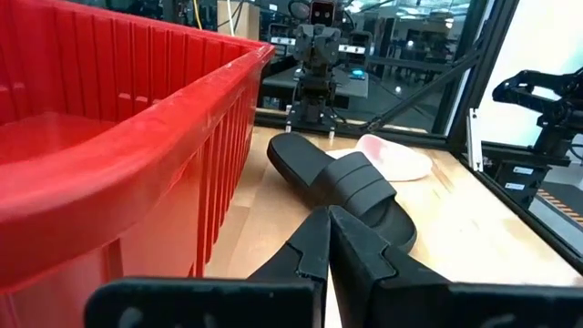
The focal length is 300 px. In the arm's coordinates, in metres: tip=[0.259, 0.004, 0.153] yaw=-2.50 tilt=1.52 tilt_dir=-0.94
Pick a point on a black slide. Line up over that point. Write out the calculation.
Black slide: at (342, 181)
Where the gripper would land: below the image
Offset right in the image: about 0.063 m
Offset up in the image: about 0.245 m
Image right, in the arm's axes = (cos(yaw), sin(yaw)) = (cos(-2.50), sin(-2.50)) = (-0.801, -0.598)
Image up, in the arm's axes = (-sin(yaw), cos(yaw)) = (0.598, -0.801)
Move = offset right * image right + offset up * image up = 0.063 * (-0.801, -0.598) + 0.245 * (0.598, -0.801) = (0.096, -0.234) m
Target = tip + move = (0.259, 0.004) + (0.096, -0.234) = (0.355, -0.230) m
Length of the move = sqrt(0.096^2 + (-0.234)^2) = 0.253 m
Lined up to begin with (within 0.02 m)? 0.253 >= 0.02, so no
